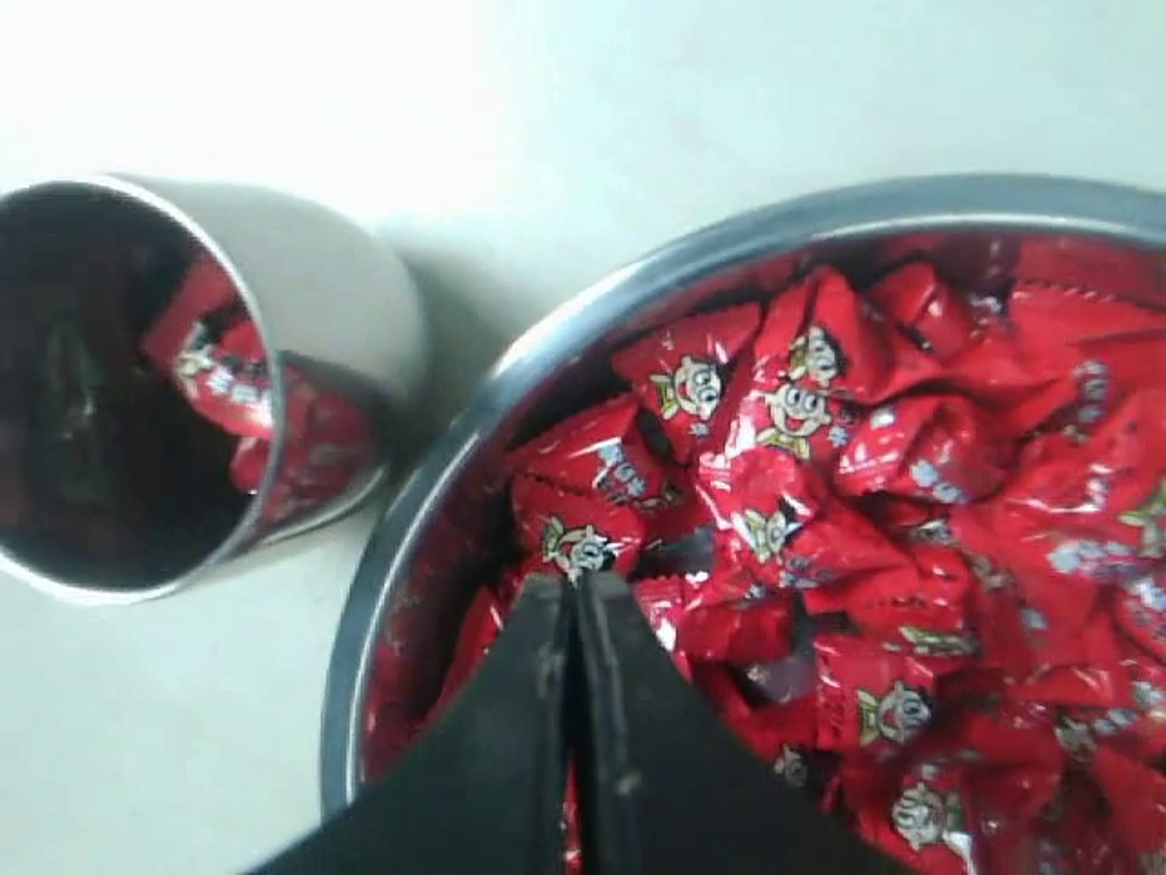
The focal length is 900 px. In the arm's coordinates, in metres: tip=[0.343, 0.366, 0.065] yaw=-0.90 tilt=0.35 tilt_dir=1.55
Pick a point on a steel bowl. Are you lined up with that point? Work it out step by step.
Steel bowl: at (439, 542)
Spot straight below the gripper: (661, 514)
Offset right in the picture ≈ -0.041 m
Offset up in the picture ≈ -0.005 m
Picture right, in the arm's axes = (cos(yaw), sin(yaw)) = (cos(-0.90), sin(-0.90)) = (0.622, -0.783)
Picture up, in the arm's axes = (-sin(yaw), cos(yaw)) = (0.783, 0.622)
Move = offset right * picture right + offset up * picture up = -0.041 * (0.622, -0.783) + (-0.005) * (0.783, 0.622) = (-0.029, 0.029) m
Target = tip + move = (0.343, 0.366) + (-0.029, 0.029) = (0.314, 0.395) m
Length of the move = sqrt((-0.029)^2 + 0.029^2) = 0.041 m
Lined up (within 0.02 m)? 0.041 >= 0.02, so no
